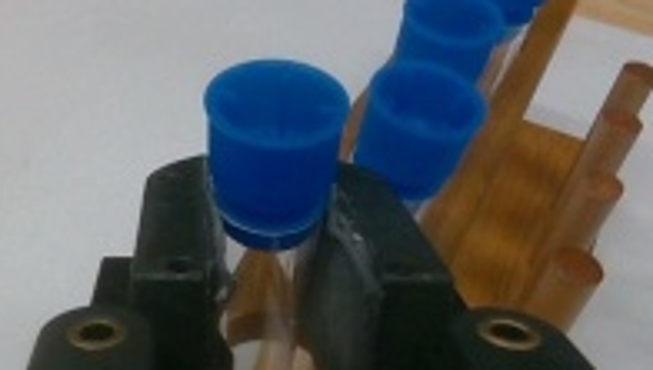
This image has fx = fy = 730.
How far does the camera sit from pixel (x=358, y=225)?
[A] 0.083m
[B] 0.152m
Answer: A
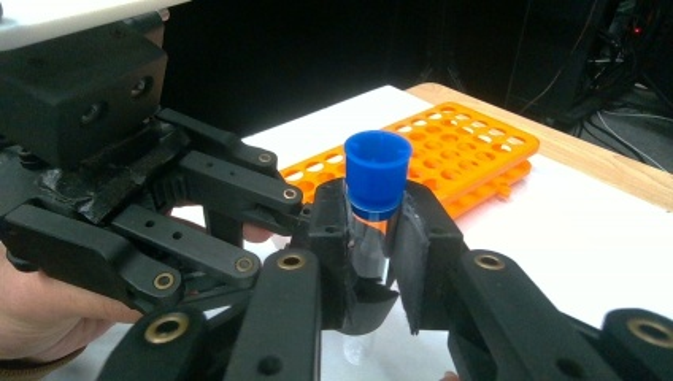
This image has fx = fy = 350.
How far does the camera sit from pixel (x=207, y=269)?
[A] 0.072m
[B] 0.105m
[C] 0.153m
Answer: B
